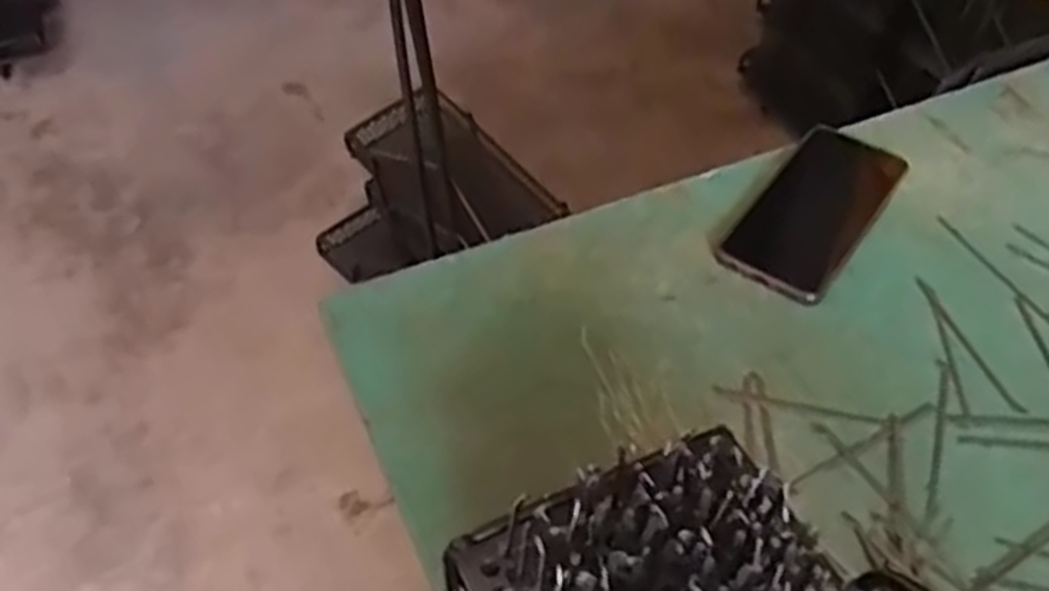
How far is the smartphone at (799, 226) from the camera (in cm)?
65.5
